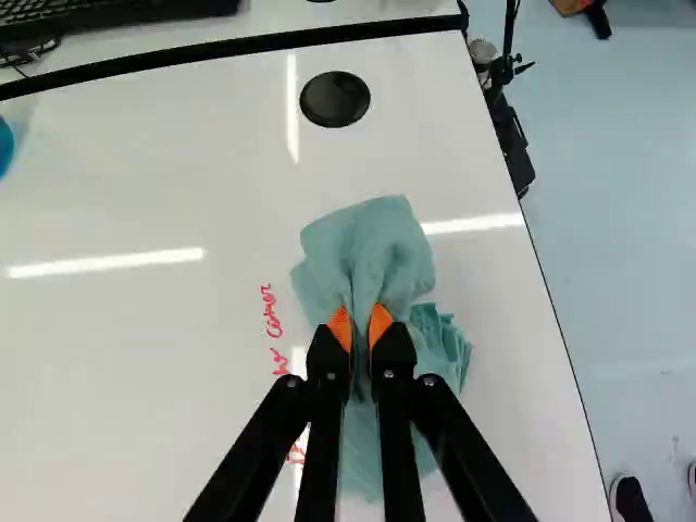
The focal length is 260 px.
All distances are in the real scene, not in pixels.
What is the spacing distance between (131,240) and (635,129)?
6.434 ft

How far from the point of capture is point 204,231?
287 mm

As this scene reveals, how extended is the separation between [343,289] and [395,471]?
8.7cm

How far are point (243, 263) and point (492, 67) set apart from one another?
96.8 cm

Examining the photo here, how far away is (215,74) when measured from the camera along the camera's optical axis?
1.135 ft

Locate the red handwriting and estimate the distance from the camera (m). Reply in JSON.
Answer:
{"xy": [271, 312], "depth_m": 0.263}

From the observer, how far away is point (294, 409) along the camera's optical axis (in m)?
0.12

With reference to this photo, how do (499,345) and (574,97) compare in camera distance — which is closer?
(499,345)

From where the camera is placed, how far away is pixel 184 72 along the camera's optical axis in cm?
34.8

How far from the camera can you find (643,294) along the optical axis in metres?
1.01

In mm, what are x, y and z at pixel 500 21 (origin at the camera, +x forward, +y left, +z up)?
(1400, -796, 1387)

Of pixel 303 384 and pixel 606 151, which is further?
pixel 606 151

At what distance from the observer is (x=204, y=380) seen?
0.25m

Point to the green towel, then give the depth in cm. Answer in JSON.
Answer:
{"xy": [376, 244], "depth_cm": 15.3}

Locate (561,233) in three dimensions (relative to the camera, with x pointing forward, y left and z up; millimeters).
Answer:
(1087, -863, 159)

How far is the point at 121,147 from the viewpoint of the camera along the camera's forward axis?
12.50 inches

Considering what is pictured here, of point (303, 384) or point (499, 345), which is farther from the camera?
point (499, 345)

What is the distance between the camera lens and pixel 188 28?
14.31 inches

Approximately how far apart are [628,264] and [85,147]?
64.49 inches
